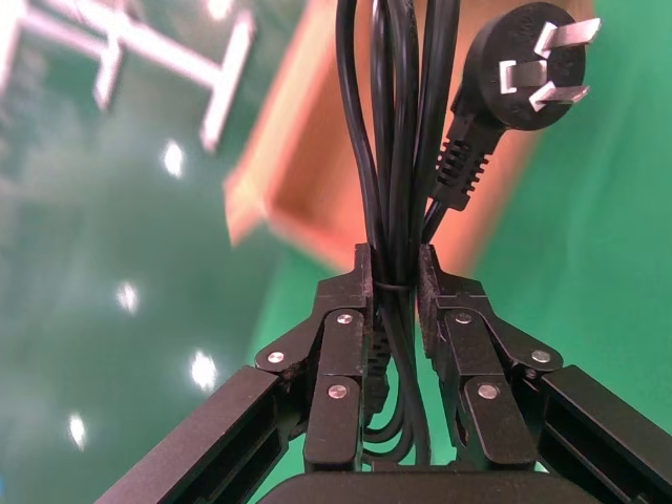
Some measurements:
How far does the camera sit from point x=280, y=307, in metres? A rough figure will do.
0.45 m
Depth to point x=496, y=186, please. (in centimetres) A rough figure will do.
31 cm
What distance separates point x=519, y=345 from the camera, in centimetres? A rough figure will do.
11 cm
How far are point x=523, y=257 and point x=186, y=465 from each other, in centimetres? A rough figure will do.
28 cm
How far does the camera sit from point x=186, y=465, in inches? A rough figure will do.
3 in
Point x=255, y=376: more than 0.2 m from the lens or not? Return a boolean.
False
